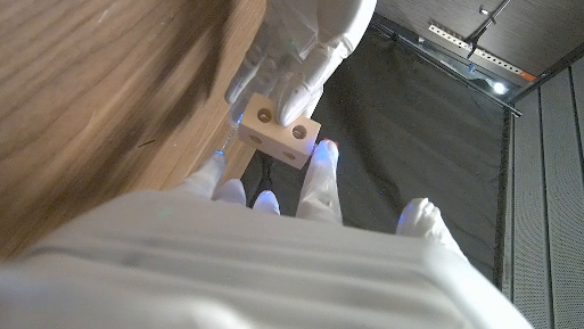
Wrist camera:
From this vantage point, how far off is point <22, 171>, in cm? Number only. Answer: 13.3
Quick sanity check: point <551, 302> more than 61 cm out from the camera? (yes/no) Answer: yes
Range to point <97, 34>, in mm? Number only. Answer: 142
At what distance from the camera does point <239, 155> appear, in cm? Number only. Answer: 58.1
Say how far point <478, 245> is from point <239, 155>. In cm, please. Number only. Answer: 76.6
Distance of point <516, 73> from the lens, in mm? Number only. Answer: 1969
